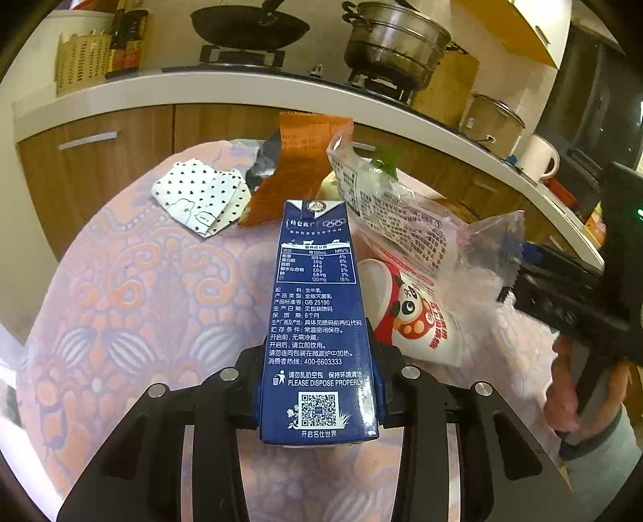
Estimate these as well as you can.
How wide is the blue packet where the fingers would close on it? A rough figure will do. 0.04 metres
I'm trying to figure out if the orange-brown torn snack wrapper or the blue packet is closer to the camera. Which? the blue packet
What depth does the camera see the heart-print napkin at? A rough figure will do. 0.19 metres
